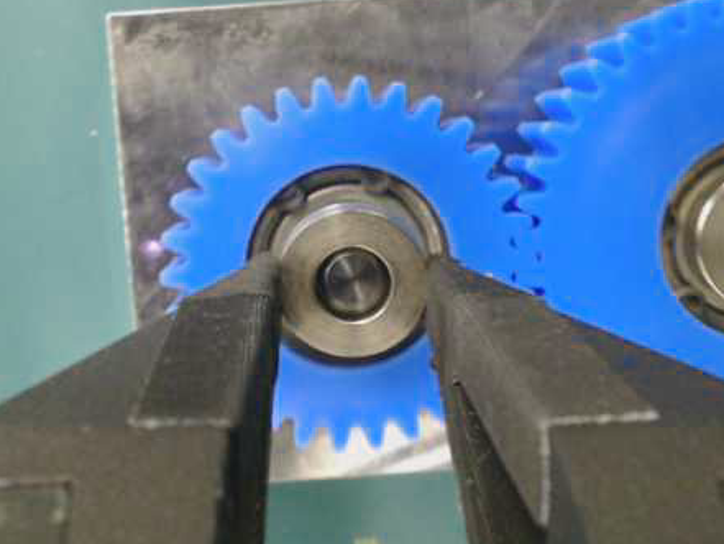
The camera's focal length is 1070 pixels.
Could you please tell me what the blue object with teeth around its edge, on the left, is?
A gear

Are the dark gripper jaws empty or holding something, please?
Holding something

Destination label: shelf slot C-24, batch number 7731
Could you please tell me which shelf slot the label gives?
The label gives shelf slot C-24.

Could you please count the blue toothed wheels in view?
Two

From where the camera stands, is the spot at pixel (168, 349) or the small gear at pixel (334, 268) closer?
The spot at pixel (168, 349)

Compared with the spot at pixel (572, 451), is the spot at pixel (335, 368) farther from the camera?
Yes

